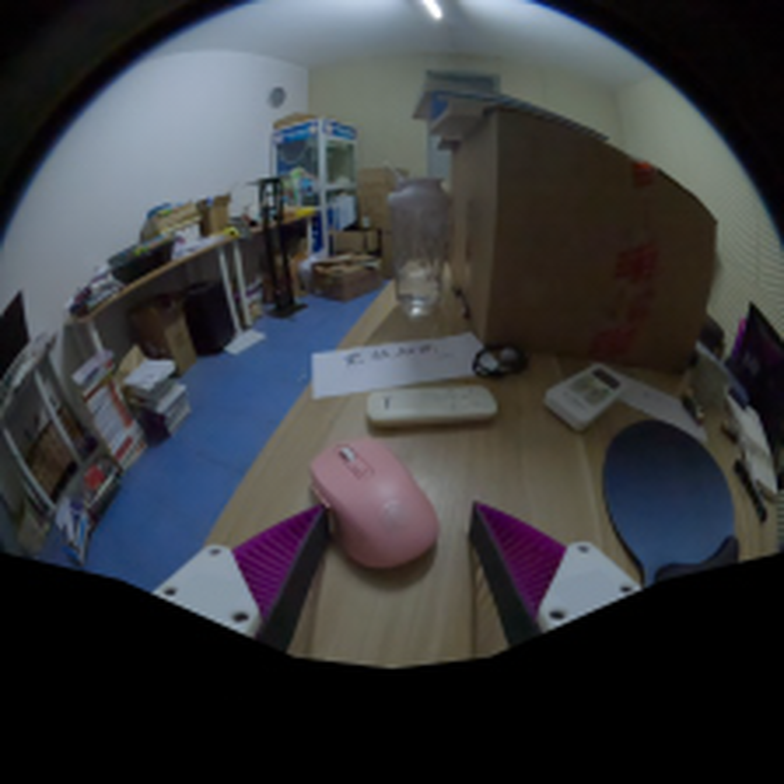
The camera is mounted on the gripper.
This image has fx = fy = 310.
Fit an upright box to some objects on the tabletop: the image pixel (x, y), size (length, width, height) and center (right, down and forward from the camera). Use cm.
- pink computer mouse: [383, 516]; [8.8, 5.9, 3.9]; [-1.3, 7.4, 19.0] cm

